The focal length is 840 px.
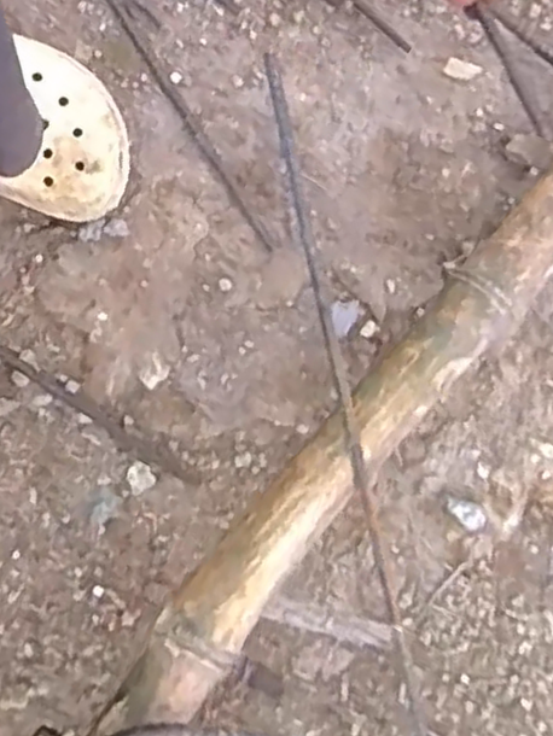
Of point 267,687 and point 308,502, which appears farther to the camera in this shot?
point 267,687

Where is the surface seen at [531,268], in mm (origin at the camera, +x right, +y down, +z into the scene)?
(174, -71, 586)

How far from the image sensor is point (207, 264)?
0.63 metres

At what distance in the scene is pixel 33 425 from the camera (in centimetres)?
63.7

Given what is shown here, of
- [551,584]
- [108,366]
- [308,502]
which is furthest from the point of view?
[551,584]

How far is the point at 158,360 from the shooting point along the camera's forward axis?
0.64 metres

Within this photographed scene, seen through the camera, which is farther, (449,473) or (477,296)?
(449,473)

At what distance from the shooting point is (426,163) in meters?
0.65

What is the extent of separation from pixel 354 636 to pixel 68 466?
25.3cm

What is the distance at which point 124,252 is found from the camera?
24.04 inches

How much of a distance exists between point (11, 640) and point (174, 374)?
0.23 metres

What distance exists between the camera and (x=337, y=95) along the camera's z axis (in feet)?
2.07

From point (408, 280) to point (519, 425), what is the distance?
0.15 metres

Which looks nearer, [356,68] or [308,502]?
[308,502]

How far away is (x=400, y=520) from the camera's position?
68.4 centimetres

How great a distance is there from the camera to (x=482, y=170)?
658 mm

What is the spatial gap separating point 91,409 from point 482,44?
420 millimetres

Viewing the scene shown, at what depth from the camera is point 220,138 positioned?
2.021ft

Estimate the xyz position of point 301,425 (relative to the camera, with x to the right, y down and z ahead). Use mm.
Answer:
(18, 41, 662)

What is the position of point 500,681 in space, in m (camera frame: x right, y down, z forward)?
(0.171, 0.236, 0.702)

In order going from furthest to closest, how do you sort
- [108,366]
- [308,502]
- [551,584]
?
[551,584] > [108,366] > [308,502]

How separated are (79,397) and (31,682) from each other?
0.682 ft

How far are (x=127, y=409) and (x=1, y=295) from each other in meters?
0.13
